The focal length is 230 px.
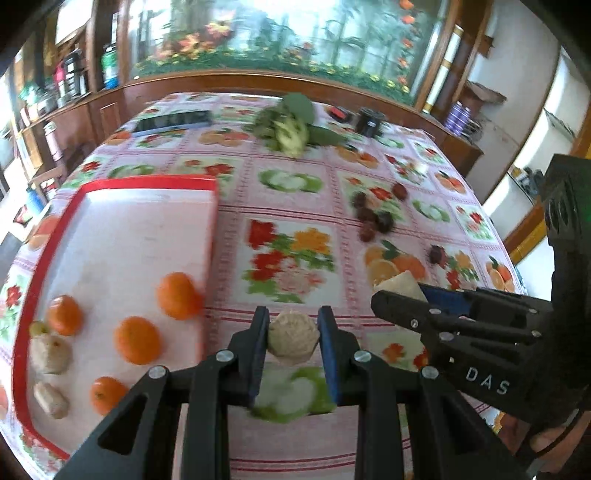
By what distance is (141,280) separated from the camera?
0.561 feet

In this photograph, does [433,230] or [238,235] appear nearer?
[238,235]

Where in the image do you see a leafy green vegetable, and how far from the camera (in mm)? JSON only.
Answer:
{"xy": [291, 127], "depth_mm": 322}

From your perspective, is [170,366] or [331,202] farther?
[331,202]

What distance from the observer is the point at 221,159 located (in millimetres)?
300

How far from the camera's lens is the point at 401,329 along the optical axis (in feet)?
0.636

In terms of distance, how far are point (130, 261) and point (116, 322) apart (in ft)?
0.206

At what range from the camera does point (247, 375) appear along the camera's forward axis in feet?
0.234

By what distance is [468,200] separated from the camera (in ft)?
1.234

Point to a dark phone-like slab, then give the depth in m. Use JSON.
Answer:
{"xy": [173, 121], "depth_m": 0.347}

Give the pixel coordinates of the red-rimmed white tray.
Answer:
[22,325]

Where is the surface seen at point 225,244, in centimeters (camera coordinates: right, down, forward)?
(-6.5, -1.0, 21.6)

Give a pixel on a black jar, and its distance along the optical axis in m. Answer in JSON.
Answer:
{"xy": [369, 122], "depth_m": 0.432}

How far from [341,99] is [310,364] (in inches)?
50.77

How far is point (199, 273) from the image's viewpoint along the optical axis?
0.619 ft

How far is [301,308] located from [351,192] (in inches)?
7.38

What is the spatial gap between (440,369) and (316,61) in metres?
1.361

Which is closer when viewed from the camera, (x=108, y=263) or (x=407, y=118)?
(x=108, y=263)

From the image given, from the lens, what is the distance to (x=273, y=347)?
100 mm

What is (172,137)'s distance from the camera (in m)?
0.326

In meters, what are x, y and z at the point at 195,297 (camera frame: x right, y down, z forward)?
(-0.071, 0.032, 0.154)
